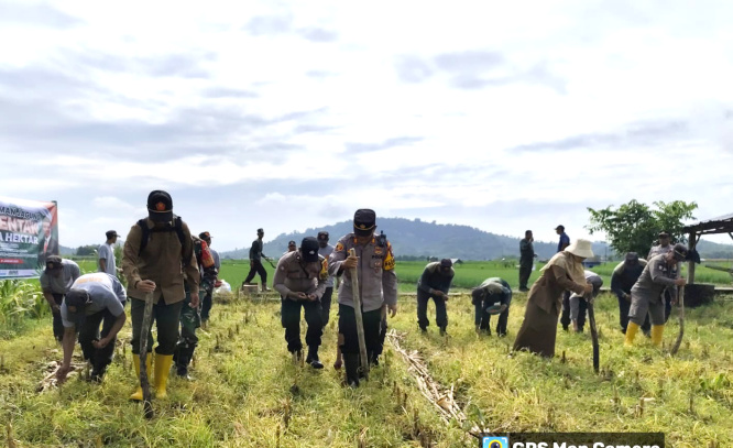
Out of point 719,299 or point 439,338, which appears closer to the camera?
point 439,338

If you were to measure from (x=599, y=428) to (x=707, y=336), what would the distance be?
6.47m

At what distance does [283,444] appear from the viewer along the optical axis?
4227 mm

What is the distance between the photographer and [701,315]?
41.0ft

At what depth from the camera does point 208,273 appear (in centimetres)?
778

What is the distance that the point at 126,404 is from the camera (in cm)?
505

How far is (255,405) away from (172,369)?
1.83 meters

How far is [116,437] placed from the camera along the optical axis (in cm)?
448

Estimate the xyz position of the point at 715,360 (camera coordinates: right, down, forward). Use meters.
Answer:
(5.12, 2.00, 7.47)

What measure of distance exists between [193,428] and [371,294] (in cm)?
238

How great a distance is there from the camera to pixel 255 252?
48.3ft

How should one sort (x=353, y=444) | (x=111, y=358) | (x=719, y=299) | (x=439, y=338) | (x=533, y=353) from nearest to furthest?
(x=353, y=444), (x=111, y=358), (x=533, y=353), (x=439, y=338), (x=719, y=299)

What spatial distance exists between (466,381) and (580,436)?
1740mm

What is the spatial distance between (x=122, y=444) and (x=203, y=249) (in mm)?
3291

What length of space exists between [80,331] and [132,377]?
79cm

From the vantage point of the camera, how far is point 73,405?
4.98 metres

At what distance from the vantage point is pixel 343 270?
5.72 metres

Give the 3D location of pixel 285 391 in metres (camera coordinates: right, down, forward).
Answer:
(-0.89, 1.84, 5.62)

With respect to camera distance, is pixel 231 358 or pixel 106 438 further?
pixel 231 358

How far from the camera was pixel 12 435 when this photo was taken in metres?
4.38

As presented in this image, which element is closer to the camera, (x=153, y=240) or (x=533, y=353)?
(x=153, y=240)

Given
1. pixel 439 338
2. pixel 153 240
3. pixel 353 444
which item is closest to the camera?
pixel 353 444

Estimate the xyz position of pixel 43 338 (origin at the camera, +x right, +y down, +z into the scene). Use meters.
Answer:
(-5.02, 1.78, 7.92)
